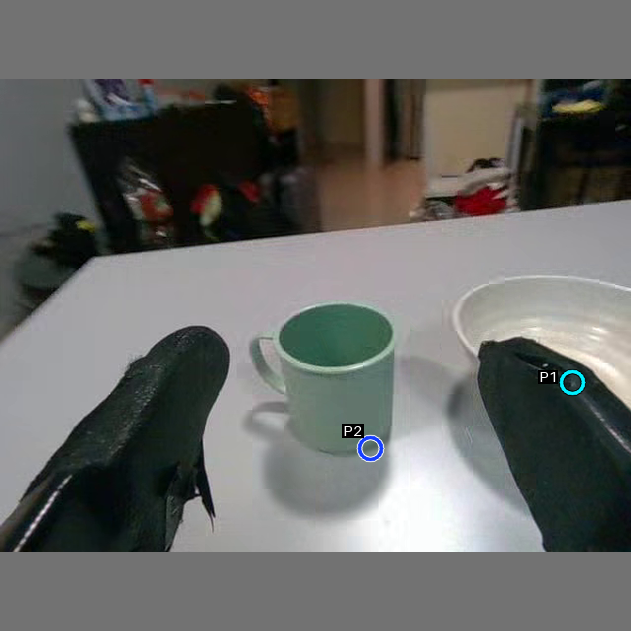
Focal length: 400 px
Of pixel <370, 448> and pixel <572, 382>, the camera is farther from pixel <370, 448>.
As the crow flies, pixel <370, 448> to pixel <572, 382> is 0.234 m.
